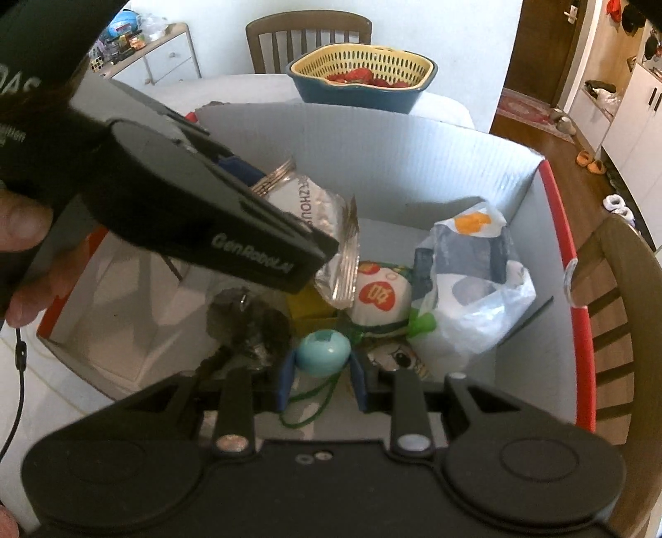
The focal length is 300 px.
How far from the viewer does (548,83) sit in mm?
1716

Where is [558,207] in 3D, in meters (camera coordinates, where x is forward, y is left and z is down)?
(0.146, -0.145, -0.047)

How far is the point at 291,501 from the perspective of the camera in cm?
4.2

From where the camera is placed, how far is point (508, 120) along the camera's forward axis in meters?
1.74

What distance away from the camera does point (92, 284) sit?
0.498 ft

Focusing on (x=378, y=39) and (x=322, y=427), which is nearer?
(x=322, y=427)

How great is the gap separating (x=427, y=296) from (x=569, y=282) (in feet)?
0.28

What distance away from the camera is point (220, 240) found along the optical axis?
0.08 metres

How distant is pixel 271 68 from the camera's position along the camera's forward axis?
3.239ft

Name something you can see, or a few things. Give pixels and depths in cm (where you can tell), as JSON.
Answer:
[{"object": "box", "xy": [372, 141], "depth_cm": 20.9}, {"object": "yellow carton", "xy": [308, 308], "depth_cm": 20.1}, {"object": "silver sachet", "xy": [327, 232]}]

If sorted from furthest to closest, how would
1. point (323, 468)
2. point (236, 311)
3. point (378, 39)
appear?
point (378, 39) > point (236, 311) > point (323, 468)

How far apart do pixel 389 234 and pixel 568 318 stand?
0.17 m

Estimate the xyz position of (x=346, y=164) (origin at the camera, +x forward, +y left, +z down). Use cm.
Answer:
(23.3, -1.8, -9.4)

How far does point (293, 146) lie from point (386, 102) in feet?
0.47

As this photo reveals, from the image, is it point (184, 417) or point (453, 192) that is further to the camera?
point (453, 192)

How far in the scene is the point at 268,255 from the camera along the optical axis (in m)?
0.09

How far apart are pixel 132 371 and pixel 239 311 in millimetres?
111

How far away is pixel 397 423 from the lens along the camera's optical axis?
0.210 feet
